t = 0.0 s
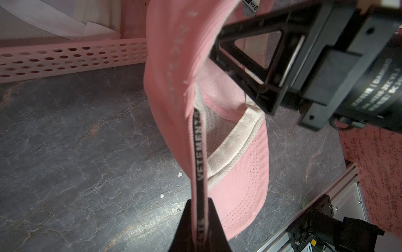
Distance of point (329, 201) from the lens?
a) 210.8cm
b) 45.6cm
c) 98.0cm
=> b) 45.6cm
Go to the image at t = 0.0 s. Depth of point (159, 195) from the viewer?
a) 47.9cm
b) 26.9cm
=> b) 26.9cm
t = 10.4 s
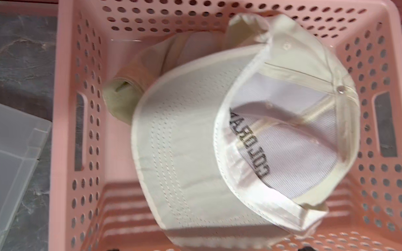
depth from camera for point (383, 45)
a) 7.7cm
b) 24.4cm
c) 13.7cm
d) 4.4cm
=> b) 24.4cm
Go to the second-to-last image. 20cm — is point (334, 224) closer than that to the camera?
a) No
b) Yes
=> a) No
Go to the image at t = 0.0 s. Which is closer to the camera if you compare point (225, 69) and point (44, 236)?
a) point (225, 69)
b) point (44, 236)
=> a) point (225, 69)
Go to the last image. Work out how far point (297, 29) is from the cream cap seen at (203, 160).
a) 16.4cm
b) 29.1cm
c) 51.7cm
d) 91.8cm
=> a) 16.4cm
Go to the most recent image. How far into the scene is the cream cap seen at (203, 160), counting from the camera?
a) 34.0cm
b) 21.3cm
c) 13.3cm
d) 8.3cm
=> b) 21.3cm
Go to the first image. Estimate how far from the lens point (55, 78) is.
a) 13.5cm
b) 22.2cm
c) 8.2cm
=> b) 22.2cm
